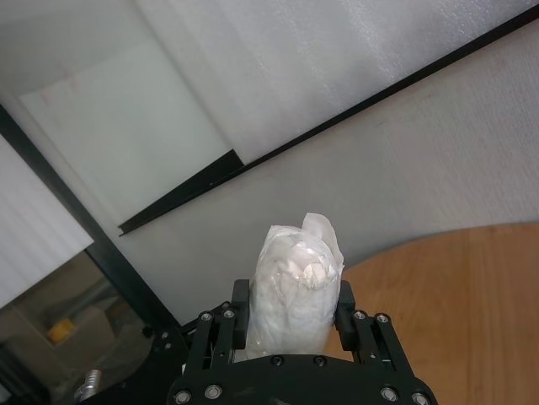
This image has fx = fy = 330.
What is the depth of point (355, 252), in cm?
70.1
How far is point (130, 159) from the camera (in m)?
1.166
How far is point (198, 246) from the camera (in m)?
1.250
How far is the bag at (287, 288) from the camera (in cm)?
15.9
